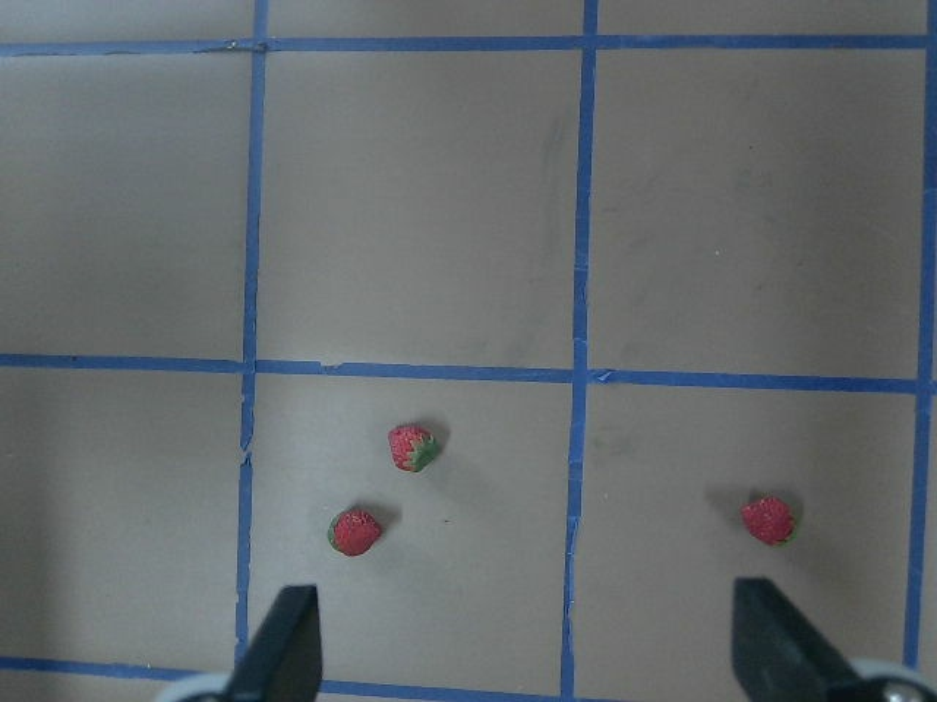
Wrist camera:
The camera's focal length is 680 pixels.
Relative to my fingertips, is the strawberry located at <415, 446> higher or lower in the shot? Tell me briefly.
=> The strawberry located at <415, 446> is higher in the shot.
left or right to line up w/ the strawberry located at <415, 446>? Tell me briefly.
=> Left, judging by the image.
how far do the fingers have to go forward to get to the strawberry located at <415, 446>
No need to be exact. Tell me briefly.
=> The strawberry located at <415, 446> is 31 cm ahead.
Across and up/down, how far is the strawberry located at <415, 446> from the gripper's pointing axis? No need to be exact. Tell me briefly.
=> Move 5 cm left and 4 cm down.
